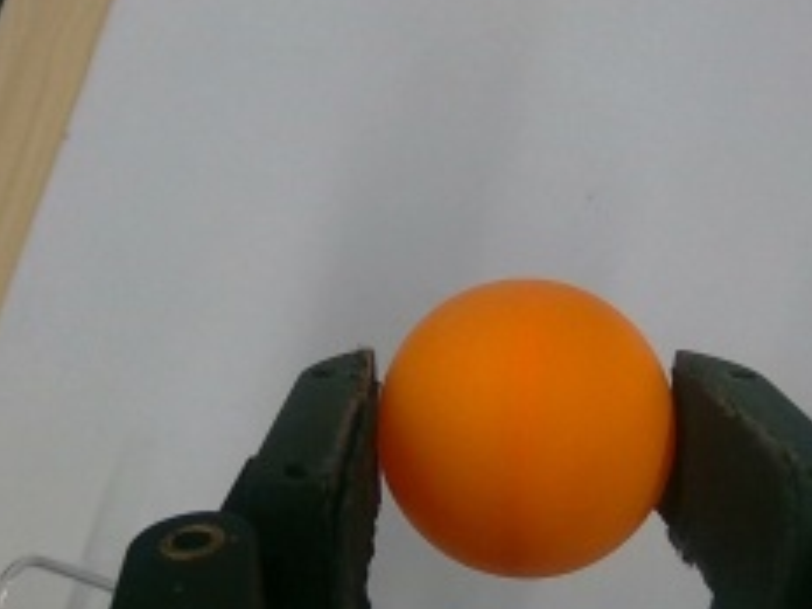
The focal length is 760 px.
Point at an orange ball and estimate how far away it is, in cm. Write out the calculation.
Pixel: (526, 418)
Edges: (379, 428), (670, 428)
Size in the image = 670 − 379 = 291 px
Real size ≈ 3.4 cm
Distance from the camera = focal length × real size ÷ size in the image = 760 × 3.4 ÷ 291 = 8.9 cm
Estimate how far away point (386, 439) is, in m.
0.093
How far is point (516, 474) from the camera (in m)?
0.082
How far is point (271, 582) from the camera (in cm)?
7.1
